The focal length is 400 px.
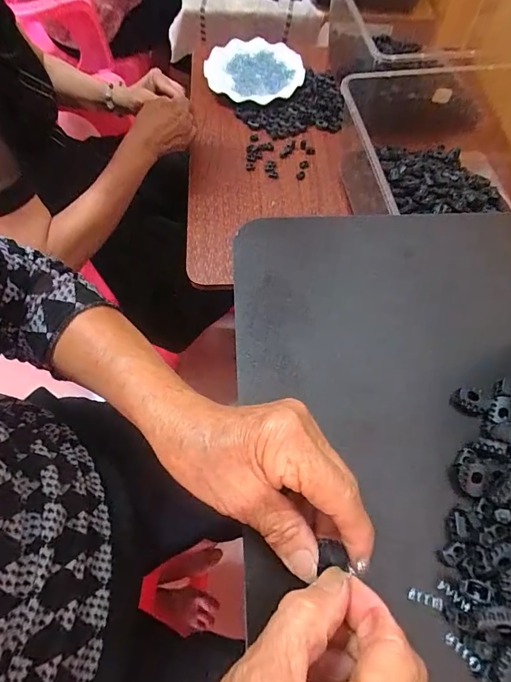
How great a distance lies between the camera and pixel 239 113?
0.710 metres

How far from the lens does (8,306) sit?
278mm

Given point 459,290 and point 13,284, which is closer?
point 13,284

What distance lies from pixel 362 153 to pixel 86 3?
921 mm

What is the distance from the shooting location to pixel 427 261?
0.350 m

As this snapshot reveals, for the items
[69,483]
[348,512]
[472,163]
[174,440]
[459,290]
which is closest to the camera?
[348,512]

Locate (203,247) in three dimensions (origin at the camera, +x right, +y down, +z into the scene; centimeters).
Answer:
(-7.7, -13.8, 58.8)

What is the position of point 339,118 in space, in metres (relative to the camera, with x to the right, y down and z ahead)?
(0.147, -0.390, 0.695)

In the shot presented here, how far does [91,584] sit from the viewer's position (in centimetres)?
27.7

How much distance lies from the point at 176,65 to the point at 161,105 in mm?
524

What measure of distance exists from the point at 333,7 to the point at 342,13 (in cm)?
3.3

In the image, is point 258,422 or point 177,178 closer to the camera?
point 258,422

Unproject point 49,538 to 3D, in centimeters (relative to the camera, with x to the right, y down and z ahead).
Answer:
(-13.3, 12.7, 25.6)

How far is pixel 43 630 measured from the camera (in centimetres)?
23.8

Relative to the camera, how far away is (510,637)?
0.210 metres

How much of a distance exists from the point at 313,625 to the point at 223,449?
0.264 ft

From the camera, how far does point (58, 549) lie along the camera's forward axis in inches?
10.22

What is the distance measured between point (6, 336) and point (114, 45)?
1270 millimetres

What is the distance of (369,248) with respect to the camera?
0.359 meters

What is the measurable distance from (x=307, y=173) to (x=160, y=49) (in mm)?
792

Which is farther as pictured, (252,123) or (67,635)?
(252,123)

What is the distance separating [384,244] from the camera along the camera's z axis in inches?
13.80

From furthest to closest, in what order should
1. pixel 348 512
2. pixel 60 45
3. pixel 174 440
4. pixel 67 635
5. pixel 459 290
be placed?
1. pixel 60 45
2. pixel 459 290
3. pixel 67 635
4. pixel 174 440
5. pixel 348 512
